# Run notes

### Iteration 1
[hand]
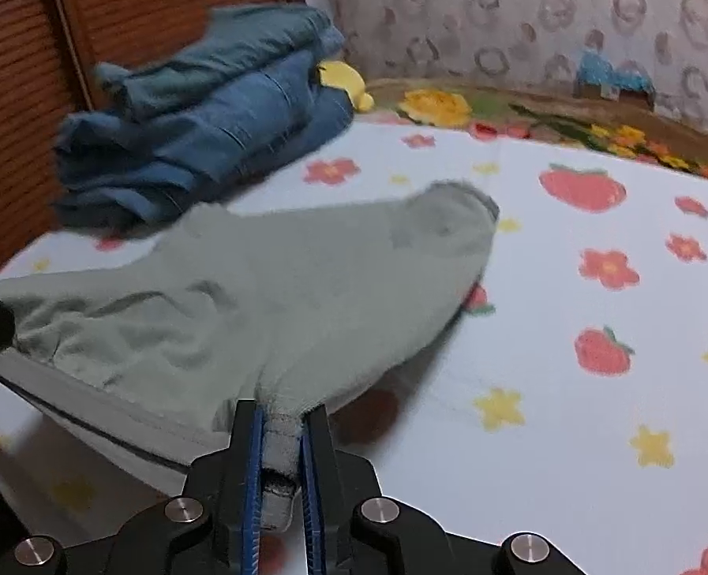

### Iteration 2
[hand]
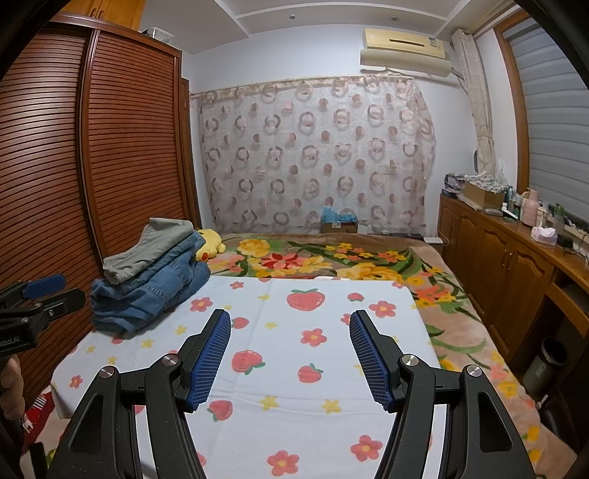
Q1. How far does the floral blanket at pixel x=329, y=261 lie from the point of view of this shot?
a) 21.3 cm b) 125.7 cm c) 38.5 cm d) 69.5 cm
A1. b

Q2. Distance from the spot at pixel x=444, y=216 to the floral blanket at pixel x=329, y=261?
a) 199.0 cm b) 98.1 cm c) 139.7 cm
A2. c

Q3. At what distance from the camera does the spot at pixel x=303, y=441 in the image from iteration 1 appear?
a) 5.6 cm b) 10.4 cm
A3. b

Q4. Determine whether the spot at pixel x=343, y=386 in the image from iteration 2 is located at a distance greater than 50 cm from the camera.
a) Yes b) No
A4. b

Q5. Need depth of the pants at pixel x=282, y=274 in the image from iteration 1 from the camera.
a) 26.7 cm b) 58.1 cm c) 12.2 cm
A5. a

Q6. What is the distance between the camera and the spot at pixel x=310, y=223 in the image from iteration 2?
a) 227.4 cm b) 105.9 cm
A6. a

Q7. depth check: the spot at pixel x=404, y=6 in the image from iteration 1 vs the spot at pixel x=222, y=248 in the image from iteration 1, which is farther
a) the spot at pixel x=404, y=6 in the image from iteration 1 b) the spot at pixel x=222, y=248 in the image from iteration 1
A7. a

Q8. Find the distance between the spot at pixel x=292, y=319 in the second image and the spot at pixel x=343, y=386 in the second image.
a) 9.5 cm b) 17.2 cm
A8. b

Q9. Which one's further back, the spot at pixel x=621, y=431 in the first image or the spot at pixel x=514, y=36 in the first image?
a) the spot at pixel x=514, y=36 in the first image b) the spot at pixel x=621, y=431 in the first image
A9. a

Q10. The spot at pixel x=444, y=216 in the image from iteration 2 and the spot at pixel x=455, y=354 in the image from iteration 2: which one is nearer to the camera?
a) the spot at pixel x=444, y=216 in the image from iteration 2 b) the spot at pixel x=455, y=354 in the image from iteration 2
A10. b

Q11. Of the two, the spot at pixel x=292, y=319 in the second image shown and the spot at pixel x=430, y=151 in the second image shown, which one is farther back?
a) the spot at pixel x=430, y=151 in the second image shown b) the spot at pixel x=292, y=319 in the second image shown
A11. a

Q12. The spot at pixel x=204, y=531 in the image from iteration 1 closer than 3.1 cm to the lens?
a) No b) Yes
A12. a

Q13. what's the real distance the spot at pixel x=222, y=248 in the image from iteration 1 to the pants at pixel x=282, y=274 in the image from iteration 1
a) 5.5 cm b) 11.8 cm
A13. a

